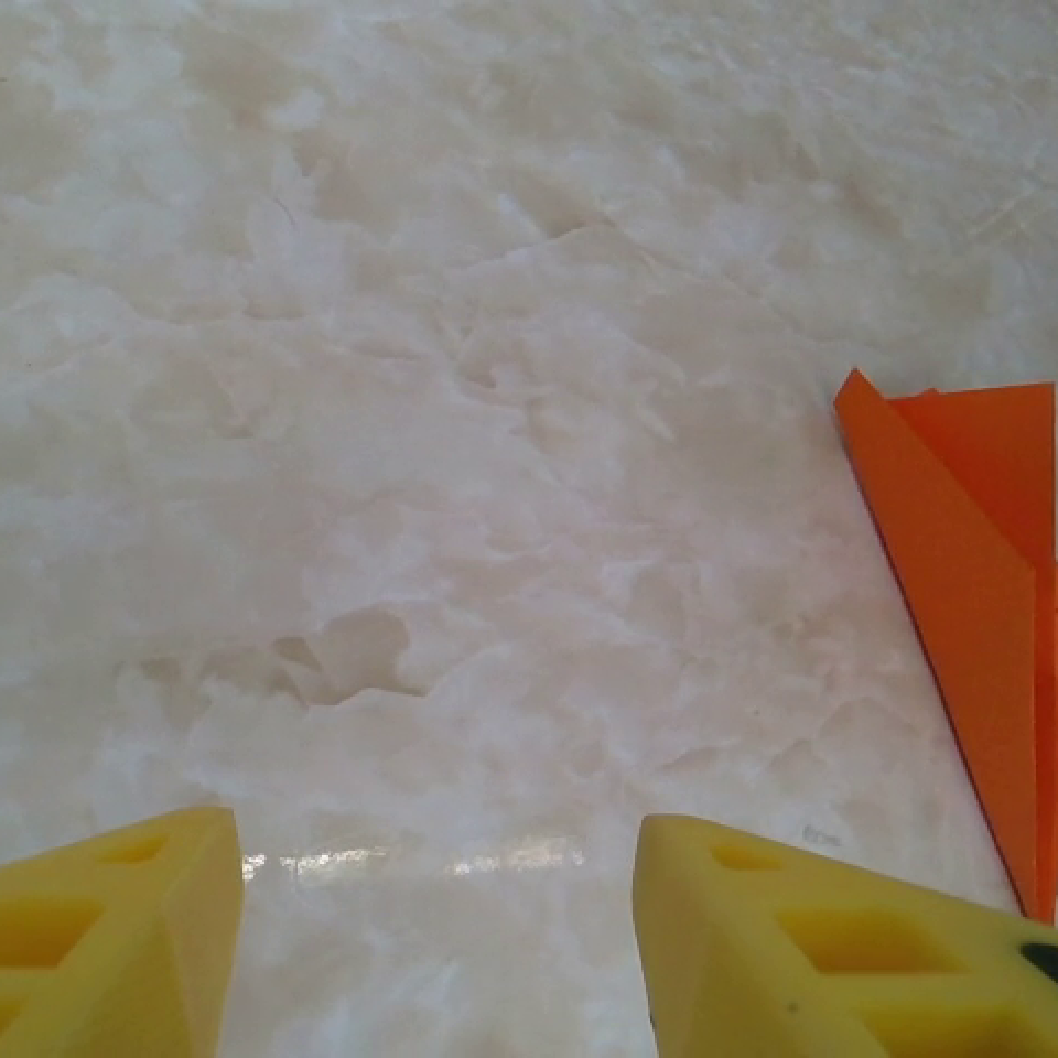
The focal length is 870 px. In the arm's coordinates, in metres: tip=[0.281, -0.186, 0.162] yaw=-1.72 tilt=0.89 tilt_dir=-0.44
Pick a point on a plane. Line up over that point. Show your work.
Plane: pixel (975, 571)
Going straight down, the gripper lands at: (241, 870)
Error right in the image ~ 0.224 m
Error up in the image ~ 0.094 m
Image right, in the arm's axes = (cos(yaw), sin(yaw)) = (cos(-1.72), sin(-1.72)) = (-0.149, -0.989)
Image up, in the arm's axes = (-sin(yaw), cos(yaw)) = (0.989, -0.149)
Move = error right * image right + error up * image up = 0.224 * (-0.149, -0.989) + 0.094 * (0.989, -0.149) = (0.060, -0.236) m
Goal = tip + move = (0.281, -0.186) + (0.060, -0.236) = (0.341, -0.422) m
Distance to move = sqrt(0.060**2 + (-0.236)**2) = 0.244 m
Lined up already (within 0.02 m)? 0.244 >= 0.02, so no
